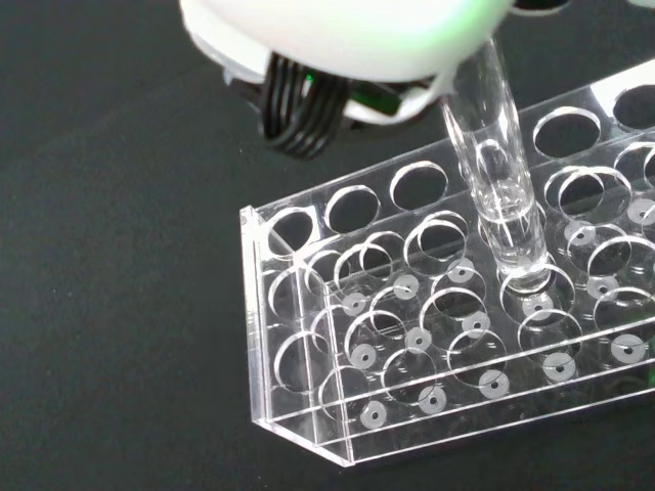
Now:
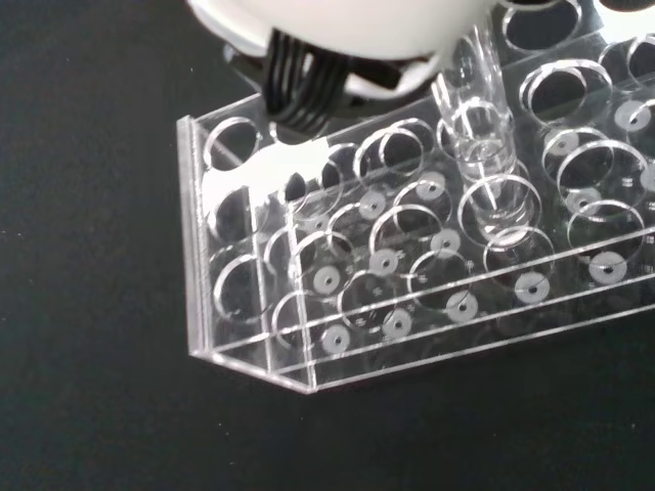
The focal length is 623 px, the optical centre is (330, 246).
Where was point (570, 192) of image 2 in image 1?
[591, 279]
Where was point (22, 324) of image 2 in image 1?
[63, 398]
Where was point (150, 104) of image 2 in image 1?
[194, 193]
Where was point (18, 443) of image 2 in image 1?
out of view
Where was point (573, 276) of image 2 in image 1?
[597, 356]
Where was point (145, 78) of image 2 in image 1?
[190, 169]
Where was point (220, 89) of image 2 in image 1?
[260, 180]
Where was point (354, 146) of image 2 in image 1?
[387, 234]
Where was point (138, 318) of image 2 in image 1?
[179, 392]
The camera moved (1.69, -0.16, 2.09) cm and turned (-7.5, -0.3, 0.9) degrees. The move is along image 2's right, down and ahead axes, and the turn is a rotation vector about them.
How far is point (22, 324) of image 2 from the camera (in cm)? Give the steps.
Same point in image 1: (63, 398)
Lens distortion: small
With the camera's turn undone = (63, 398) rotated by (7.5, 0.3, -0.9) degrees = (75, 318)
Shift in x = 75 - 22 = 53 px
Pixels from centre = 75 - 330 = -255 px
Depth = (focal length × move right - pixels from centre × move ahead) / shift = (623 × 1.69 - (-255) × 2.09) / 53 = (1052.87 - (-532.95)) / 53 = 1585.82 / 53 = 29.9 cm
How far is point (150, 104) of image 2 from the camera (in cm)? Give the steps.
Same point in image 1: (194, 193)
Lens distortion: small
With the camera's turn undone = (194, 193) rotated by (7.5, 0.3, -0.9) degrees = (193, 112)
Shift in x = 193 - 150 = 43 px
Pixels from centre = 193 - 330 = -137 px
Depth = (focal length × move right - pixels from centre × move ahead) / shift = (623 × 1.69 - (-137) × 2.09) / 43 = (1052.87 - (-286.33)) / 43 = 1339.2 / 43 = 31.1 cm
